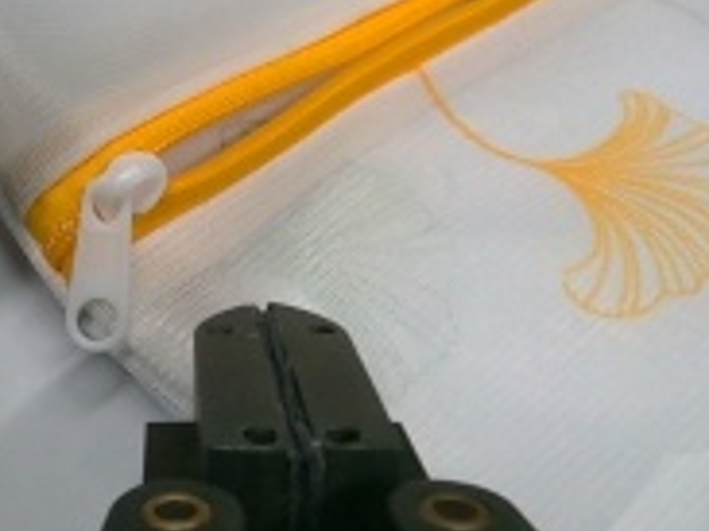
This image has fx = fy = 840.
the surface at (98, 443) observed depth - 11 cm
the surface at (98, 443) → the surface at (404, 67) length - 9 cm
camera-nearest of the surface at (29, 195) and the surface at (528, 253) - The surface at (29, 195)
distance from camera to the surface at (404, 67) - 16 cm
